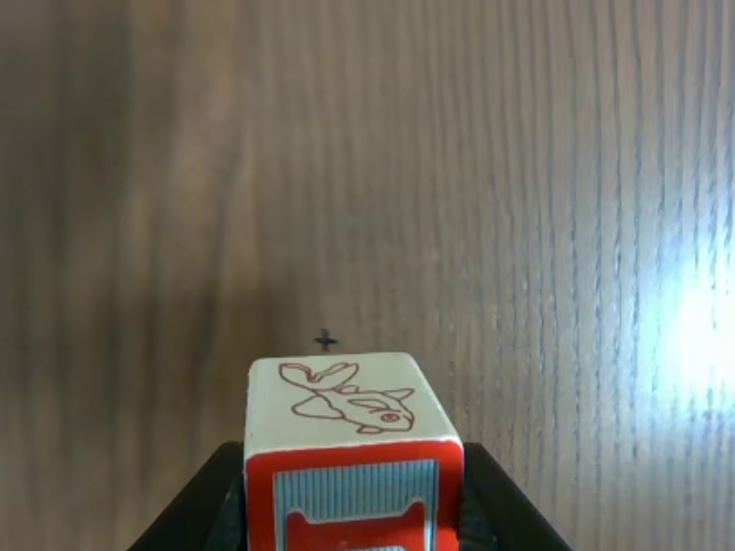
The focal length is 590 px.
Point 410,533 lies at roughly 77 mm from the camera.
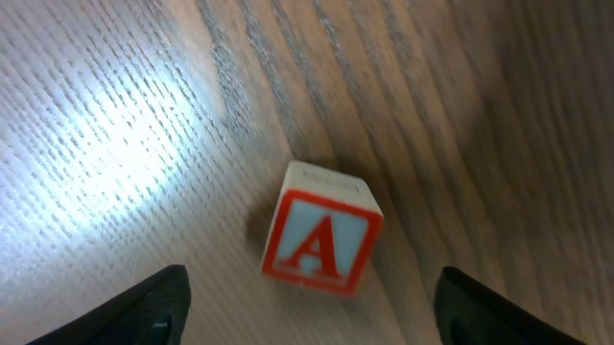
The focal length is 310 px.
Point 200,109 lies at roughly 109 mm from the camera.
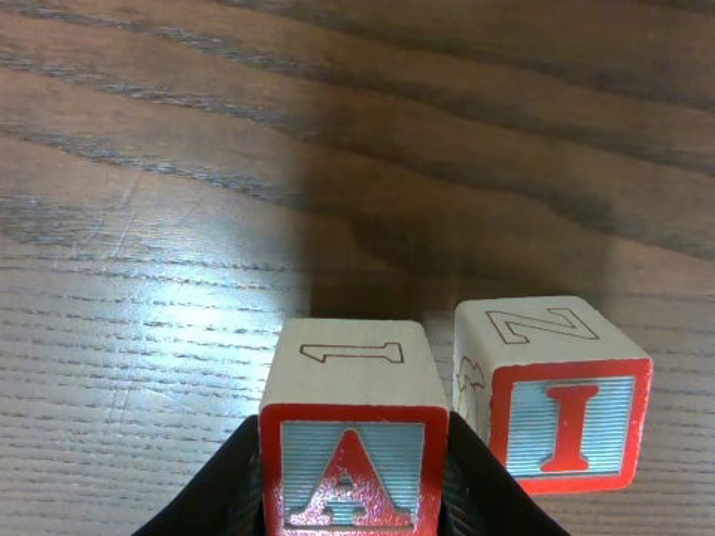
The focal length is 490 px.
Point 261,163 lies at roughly 103 mm from the camera.
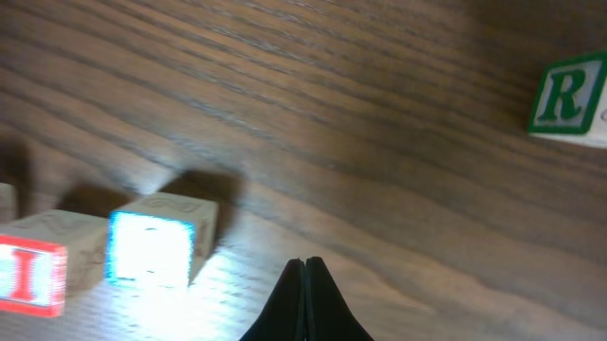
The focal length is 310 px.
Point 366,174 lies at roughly 134 mm from the camera.
